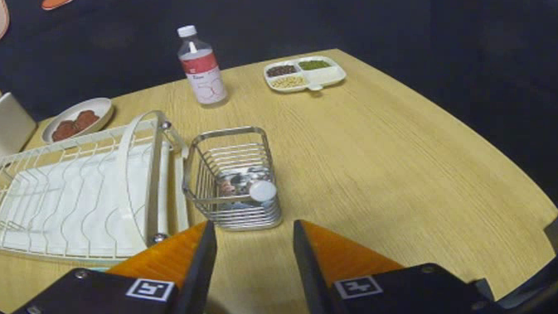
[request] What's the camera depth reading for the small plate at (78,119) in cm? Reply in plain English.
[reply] The camera is 49.8 cm from the small plate at (78,119).
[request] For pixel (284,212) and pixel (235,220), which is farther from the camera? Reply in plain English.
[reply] Pixel (284,212), by depth.
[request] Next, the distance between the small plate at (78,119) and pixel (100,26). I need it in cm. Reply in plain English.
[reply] Roughly 28.1 cm.
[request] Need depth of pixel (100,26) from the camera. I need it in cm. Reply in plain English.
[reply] About 49.3 cm from the camera.
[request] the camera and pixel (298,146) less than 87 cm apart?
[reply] Yes
